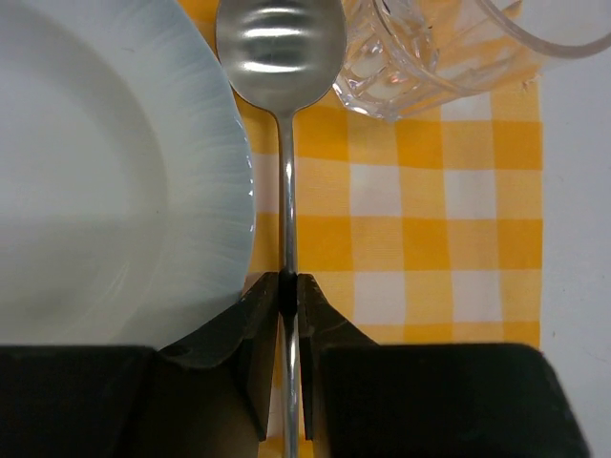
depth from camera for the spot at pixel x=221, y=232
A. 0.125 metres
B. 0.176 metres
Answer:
A. 0.125 metres
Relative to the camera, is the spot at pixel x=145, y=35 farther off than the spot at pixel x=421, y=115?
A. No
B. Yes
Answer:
A. No
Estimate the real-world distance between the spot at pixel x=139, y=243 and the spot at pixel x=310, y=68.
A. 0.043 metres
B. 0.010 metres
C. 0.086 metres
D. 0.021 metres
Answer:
C. 0.086 metres
